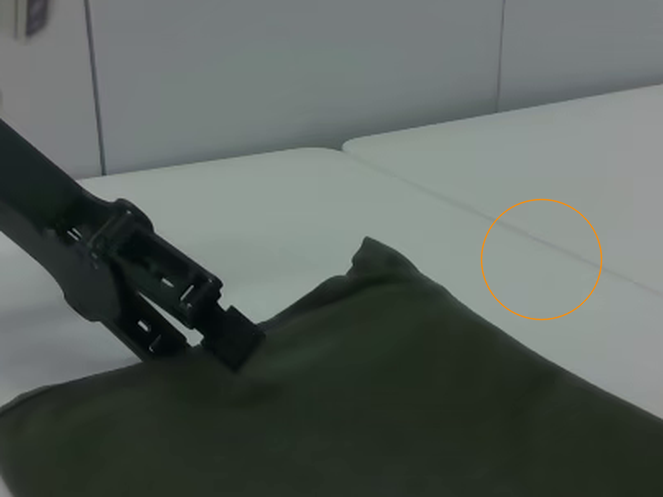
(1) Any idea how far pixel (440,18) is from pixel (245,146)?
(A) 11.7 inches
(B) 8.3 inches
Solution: B
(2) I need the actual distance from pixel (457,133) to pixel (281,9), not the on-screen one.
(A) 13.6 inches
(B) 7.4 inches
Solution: B
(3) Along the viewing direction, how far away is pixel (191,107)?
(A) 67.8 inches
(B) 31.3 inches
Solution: B
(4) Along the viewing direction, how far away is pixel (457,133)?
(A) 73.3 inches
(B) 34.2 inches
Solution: B
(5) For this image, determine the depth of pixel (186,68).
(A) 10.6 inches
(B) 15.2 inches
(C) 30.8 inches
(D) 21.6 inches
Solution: C
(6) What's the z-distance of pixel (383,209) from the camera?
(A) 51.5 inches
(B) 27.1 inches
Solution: B
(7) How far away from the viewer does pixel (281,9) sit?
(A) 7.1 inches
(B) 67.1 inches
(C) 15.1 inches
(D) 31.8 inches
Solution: D
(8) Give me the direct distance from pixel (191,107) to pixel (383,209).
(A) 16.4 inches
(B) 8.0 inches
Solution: B
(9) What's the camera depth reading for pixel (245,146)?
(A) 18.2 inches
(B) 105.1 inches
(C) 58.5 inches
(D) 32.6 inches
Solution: D
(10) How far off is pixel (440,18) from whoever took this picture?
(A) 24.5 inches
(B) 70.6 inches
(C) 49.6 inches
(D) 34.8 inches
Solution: D
